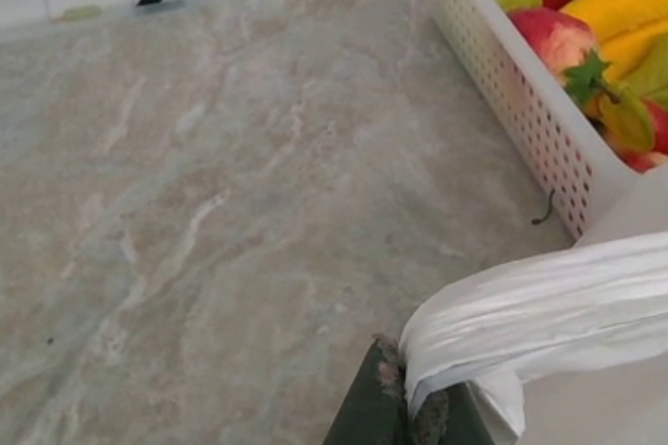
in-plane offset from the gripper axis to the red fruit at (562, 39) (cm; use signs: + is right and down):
(8.9, 5.6)
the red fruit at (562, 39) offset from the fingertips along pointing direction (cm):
29.5
